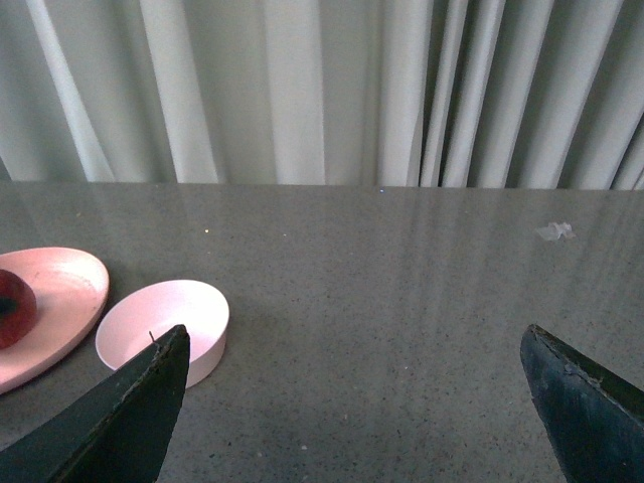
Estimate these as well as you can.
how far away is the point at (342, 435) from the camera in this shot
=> around 32.7 cm
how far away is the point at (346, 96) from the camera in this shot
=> around 64.1 cm
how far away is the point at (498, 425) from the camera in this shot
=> around 33.4 cm
